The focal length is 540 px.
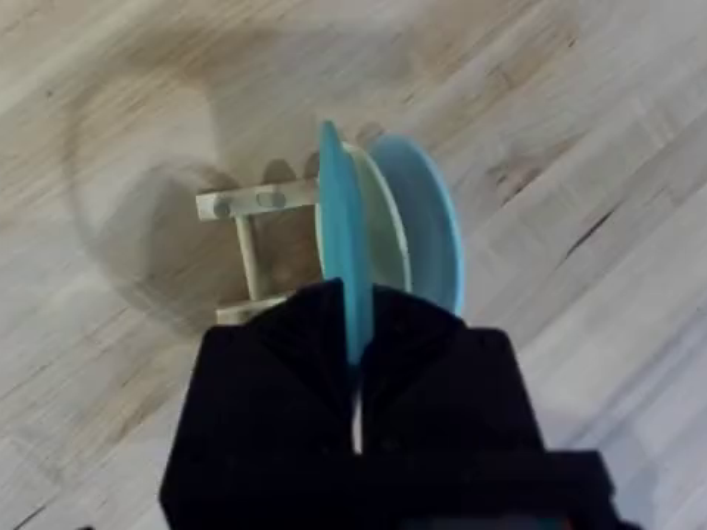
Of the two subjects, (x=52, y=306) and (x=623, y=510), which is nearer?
(x=52, y=306)

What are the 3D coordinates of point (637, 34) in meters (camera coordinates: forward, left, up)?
(0.375, -0.198, 0.161)

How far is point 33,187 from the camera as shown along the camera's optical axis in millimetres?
298

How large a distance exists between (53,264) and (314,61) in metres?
0.193

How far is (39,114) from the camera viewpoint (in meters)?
0.294

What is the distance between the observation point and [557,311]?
1.270 feet

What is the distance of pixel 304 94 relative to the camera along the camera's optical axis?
1.070ft

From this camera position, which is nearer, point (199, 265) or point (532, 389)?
point (199, 265)

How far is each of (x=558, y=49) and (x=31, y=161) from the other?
0.335 meters

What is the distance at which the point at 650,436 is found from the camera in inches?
16.59

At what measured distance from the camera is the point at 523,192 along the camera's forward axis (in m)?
0.369

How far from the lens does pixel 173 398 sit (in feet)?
1.081

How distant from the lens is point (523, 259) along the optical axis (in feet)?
1.232

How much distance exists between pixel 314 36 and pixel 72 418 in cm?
27.0

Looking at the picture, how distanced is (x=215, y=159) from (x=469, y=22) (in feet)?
0.604

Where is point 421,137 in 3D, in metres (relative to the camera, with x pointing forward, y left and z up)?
(0.347, -0.044, 0.082)

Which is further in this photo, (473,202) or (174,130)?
(473,202)
